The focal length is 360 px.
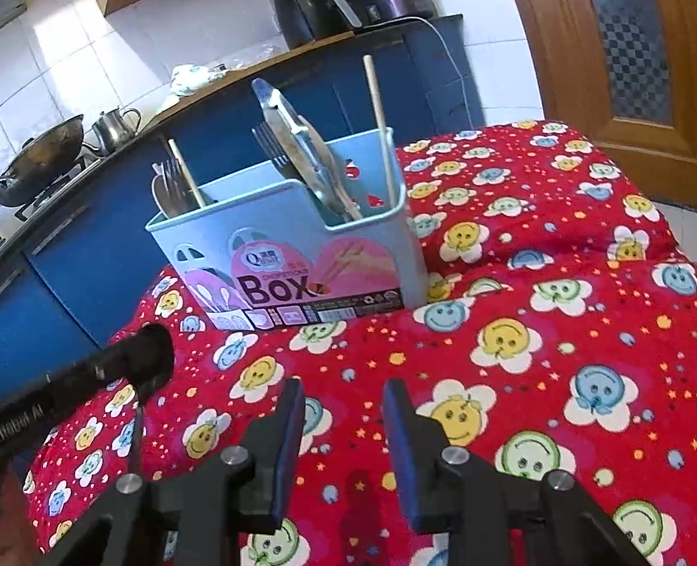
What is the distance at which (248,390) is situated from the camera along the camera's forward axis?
0.225m

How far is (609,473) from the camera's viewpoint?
0.336ft

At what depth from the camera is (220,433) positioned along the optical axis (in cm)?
20.4

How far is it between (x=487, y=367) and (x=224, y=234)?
17.9 centimetres

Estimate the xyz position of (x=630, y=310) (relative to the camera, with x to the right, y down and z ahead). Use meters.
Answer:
(0.161, 0.014, 0.156)

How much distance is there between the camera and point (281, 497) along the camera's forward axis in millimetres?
71

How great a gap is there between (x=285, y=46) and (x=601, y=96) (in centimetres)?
123.8

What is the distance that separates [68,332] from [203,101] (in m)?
0.575

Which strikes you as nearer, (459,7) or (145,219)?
(145,219)

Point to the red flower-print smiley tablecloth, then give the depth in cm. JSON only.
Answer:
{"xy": [544, 390], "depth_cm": 14.8}

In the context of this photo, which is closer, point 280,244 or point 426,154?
point 280,244

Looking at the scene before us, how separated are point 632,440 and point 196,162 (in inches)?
32.01

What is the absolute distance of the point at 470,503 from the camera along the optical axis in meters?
0.060

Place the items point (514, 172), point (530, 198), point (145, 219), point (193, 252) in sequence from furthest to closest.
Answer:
point (145, 219) → point (514, 172) → point (530, 198) → point (193, 252)

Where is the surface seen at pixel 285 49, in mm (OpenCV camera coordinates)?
(-246, -949, 1203)

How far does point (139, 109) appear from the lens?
954 millimetres

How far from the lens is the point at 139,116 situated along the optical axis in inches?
35.32

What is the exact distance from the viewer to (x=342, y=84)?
35.01 inches
